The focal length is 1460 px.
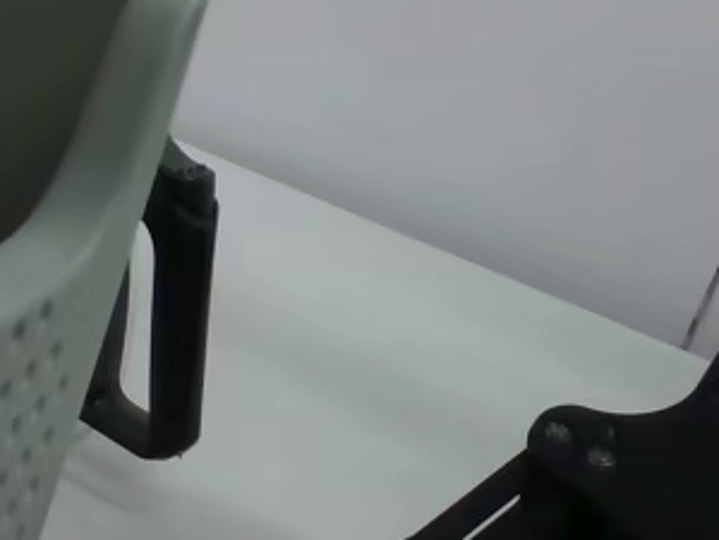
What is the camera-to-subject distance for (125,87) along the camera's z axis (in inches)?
7.99

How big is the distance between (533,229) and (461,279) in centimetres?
6.6

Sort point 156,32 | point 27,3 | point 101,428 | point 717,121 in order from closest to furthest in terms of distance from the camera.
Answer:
1. point 156,32
2. point 27,3
3. point 101,428
4. point 717,121

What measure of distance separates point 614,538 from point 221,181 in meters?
0.517

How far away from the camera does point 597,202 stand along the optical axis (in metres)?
0.809

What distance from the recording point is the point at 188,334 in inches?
16.78

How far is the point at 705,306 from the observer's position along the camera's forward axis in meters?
0.813

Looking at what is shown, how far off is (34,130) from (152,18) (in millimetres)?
91

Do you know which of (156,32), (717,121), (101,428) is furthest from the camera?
(717,121)

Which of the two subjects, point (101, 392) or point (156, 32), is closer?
point (156, 32)

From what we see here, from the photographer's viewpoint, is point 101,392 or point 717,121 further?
point 717,121

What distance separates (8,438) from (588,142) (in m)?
0.612

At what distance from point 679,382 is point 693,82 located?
161 mm

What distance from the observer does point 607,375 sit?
713mm

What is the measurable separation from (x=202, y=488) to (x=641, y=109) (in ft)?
1.329

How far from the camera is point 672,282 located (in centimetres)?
81.2

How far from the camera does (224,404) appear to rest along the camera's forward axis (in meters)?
0.540

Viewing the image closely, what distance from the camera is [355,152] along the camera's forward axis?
0.830 metres

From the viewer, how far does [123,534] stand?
433 mm

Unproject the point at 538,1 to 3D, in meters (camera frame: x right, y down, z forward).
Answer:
(0.093, -0.140, 0.788)

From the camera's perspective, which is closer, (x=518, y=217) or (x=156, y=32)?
(x=156, y=32)

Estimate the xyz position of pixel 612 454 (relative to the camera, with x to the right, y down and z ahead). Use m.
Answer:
(0.054, 0.039, 0.310)

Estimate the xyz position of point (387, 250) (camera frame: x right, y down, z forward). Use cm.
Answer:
(1.5, -1.0, 78.0)
